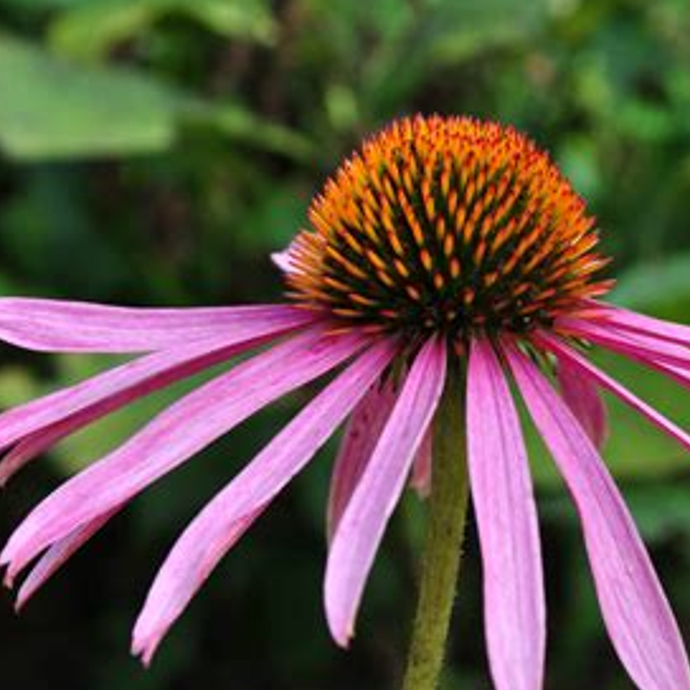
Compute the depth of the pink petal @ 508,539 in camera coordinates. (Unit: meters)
0.252 m
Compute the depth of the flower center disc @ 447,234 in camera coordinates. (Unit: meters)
0.304 m
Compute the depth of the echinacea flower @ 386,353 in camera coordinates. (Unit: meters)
0.289 m
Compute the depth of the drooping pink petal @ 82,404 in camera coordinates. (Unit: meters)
0.268 m
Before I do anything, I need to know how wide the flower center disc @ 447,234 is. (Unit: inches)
1.3 in
